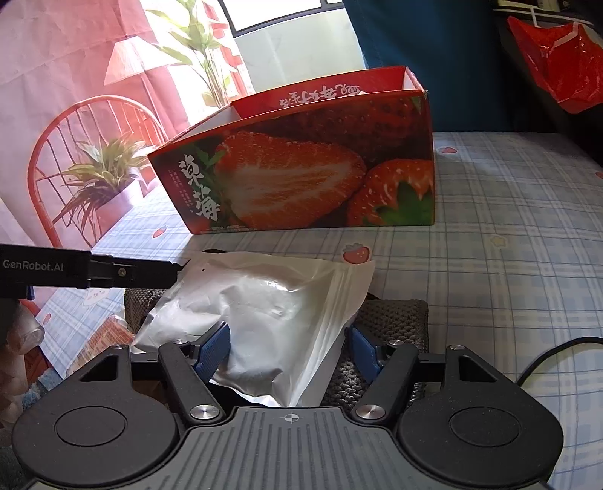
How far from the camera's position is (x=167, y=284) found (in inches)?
6.61

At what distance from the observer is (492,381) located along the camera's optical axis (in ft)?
0.198

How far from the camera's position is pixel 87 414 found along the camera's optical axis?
46 millimetres

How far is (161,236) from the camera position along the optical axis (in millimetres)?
416

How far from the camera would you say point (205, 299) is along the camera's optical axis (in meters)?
0.172

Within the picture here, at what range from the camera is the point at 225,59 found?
82.4 centimetres

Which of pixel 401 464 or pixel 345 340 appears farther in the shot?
pixel 345 340

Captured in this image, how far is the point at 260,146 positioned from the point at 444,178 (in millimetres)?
224

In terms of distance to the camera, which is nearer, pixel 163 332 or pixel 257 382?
pixel 257 382

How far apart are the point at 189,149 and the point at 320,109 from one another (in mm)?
149

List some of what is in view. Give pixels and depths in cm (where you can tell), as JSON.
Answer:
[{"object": "potted plant", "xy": [101, 176], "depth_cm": 53.0}, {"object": "grey cloth", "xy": [392, 320], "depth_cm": 15.2}, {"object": "red chair", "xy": [94, 124], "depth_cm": 48.1}, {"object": "cable", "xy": [557, 350]}, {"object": "pouch", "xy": [260, 297], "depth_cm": 15.9}]

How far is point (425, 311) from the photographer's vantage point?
153 mm

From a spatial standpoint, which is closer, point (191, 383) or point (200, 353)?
point (191, 383)

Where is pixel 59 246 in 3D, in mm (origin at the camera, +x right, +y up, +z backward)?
(-489, 36, -456)

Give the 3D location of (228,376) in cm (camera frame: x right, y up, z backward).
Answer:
(-3.0, -5.7, -13.1)

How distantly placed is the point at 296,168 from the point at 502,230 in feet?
0.682

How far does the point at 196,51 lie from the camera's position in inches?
27.51
